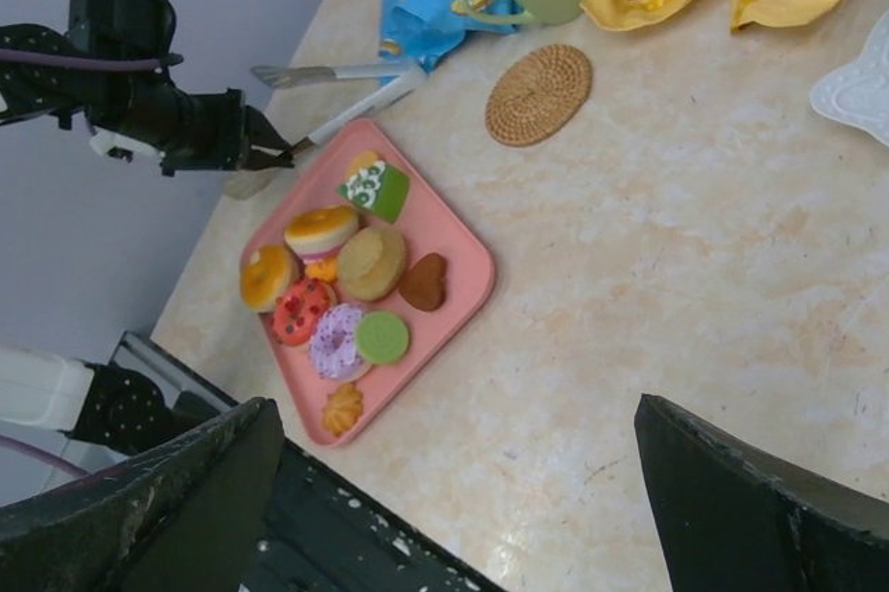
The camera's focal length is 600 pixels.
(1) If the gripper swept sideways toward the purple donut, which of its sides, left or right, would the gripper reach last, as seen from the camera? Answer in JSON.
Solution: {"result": "left"}
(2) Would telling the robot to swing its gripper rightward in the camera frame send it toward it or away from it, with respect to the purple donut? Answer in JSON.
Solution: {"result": "away from it"}
